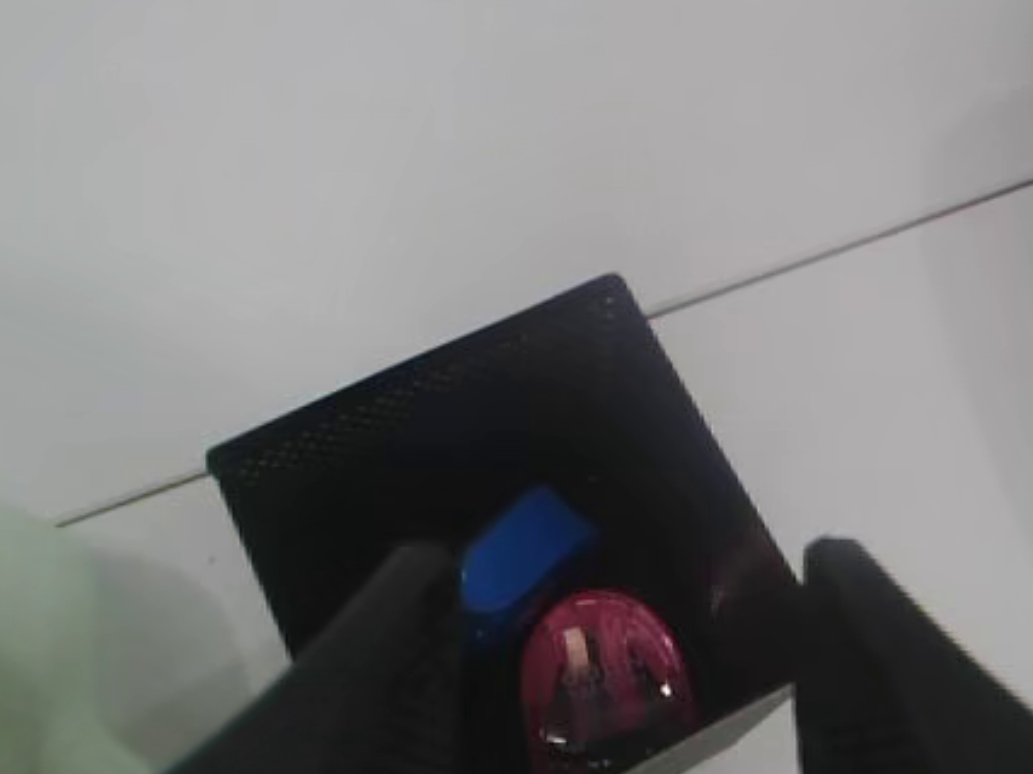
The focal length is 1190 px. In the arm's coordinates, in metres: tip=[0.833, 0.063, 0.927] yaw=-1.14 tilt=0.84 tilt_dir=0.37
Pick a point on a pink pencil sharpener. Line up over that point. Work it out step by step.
Pink pencil sharpener: pixel (603, 676)
Going straight down, the gripper lands at: (594, 711)
Gap right in the picture ~ 0.001 m
Gap up in the picture ~ 0.005 m
Picture right, in the arm's axes = (cos(yaw), sin(yaw)) = (cos(-1.14), sin(-1.14)) = (0.418, -0.909)
Picture up, in the arm's axes = (-sin(yaw), cos(yaw)) = (0.909, 0.418)
Move = gap right * picture right + gap up * picture up = 0.001 * (0.418, -0.909) + 0.005 * (0.909, 0.418) = (0.005, 0.001) m
Goal = tip + move = (0.833, 0.063) + (0.005, 0.001) = (0.838, 0.064) m
Length of the move = sqrt(0.005**2 + 0.001**2) = 0.005 m
Lined up already (within 0.02 m)? 0.005 < 0.02, so yes
